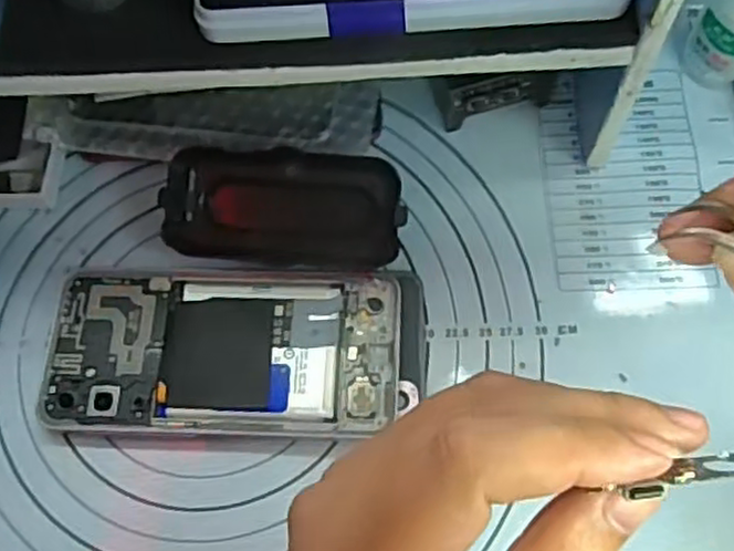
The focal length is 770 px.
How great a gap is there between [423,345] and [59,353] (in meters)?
0.166

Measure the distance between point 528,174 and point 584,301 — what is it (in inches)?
2.81

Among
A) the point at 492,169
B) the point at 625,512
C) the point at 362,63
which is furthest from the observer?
the point at 492,169

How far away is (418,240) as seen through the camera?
1.235ft

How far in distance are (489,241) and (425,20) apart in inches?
4.72

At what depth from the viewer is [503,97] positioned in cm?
37.2

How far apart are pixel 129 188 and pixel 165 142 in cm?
3.3

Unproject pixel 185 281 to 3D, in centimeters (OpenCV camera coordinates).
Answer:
(-8.6, 0.3, 36.6)

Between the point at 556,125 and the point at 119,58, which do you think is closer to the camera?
the point at 119,58

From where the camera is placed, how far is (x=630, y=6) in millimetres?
292

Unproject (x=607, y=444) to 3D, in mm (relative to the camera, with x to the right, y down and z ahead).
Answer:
(52, 36, 166)

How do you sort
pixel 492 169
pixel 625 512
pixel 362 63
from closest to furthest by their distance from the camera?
pixel 625 512 < pixel 362 63 < pixel 492 169

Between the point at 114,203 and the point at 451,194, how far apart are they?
170mm

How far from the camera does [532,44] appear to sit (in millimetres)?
302

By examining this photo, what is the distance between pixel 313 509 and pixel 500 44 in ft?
0.639

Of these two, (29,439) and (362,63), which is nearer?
(362,63)

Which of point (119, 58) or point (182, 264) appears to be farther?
point (182, 264)

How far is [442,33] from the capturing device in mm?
298

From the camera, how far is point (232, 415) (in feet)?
1.121

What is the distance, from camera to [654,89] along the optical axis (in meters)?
0.400

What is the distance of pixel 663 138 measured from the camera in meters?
0.390

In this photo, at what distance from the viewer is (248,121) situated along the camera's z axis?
385 mm

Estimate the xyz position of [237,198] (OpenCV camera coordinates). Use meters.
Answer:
(-0.063, -0.037, 0.375)
